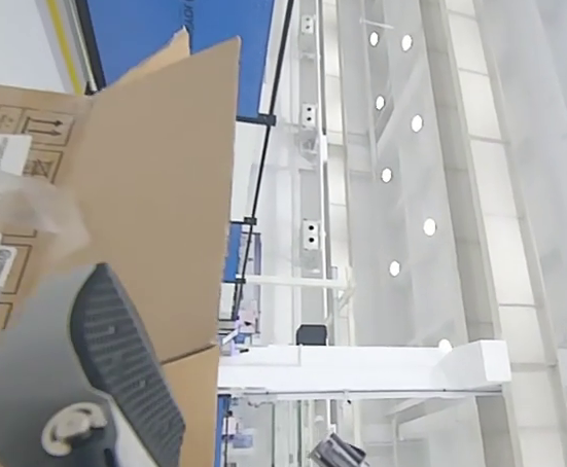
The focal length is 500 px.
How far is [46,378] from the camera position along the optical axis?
3.52 inches

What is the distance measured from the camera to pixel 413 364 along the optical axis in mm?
5397

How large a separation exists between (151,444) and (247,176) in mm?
3889

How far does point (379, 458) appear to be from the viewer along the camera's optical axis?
6344mm

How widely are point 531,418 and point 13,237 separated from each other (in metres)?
5.331

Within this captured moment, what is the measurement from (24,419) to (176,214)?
0.611 ft

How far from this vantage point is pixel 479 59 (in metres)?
5.857

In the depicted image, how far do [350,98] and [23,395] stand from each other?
26.929 ft

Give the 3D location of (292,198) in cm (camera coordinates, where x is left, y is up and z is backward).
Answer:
(-15.7, 51.2, -729.1)

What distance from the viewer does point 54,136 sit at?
34.7 centimetres

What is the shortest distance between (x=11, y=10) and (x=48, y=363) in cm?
251.7

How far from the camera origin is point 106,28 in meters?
2.868

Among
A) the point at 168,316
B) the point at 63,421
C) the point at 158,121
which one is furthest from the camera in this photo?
the point at 158,121

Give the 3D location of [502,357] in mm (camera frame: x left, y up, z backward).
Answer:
(-2262, -1279, -4748)

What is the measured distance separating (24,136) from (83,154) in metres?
0.041

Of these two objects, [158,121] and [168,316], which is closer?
[168,316]

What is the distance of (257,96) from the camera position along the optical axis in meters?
3.189

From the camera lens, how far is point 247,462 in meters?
6.662

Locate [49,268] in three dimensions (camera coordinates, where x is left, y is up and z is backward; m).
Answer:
(0.128, -0.020, -0.292)

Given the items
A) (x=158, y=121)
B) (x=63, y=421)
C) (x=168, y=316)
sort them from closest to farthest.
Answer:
(x=63, y=421) → (x=168, y=316) → (x=158, y=121)

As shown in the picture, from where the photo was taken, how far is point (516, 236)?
5189mm
